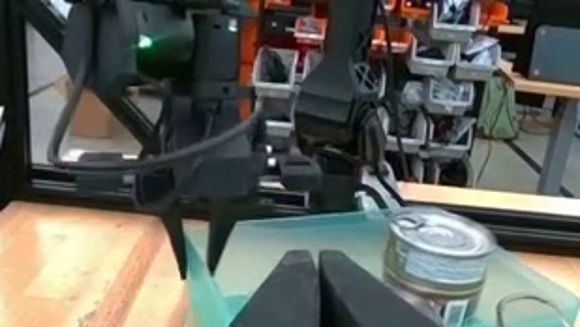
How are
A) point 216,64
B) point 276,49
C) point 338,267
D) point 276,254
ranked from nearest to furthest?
1. point 338,267
2. point 216,64
3. point 276,254
4. point 276,49

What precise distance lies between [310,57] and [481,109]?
741mm

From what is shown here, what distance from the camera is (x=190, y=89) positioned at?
409 millimetres

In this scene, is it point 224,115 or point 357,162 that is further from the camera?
point 357,162

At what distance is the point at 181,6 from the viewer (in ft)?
1.28

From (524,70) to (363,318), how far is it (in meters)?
2.24

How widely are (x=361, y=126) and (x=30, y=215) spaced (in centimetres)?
36.0

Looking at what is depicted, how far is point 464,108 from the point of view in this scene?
84.55 inches

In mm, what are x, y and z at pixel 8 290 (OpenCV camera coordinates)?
(-237, 106, 493)

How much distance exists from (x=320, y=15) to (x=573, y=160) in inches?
79.85

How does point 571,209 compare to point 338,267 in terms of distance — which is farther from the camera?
point 571,209

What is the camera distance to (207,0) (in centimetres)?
39.2

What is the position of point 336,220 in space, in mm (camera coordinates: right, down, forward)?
(42, 53, 559)

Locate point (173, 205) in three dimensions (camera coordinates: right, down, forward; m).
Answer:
(-0.085, 0.031, 0.437)

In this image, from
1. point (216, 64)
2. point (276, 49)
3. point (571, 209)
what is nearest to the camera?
point (216, 64)

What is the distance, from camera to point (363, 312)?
3.11 inches

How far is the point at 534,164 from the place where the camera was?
3.41m

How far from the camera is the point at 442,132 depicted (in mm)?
2236

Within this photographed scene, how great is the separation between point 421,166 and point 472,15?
1.791 feet

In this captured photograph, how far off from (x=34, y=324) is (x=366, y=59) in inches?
15.22

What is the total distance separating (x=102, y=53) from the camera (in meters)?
0.35

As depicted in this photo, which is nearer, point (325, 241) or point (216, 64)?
point (216, 64)

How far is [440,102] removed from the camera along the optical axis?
2.14 meters
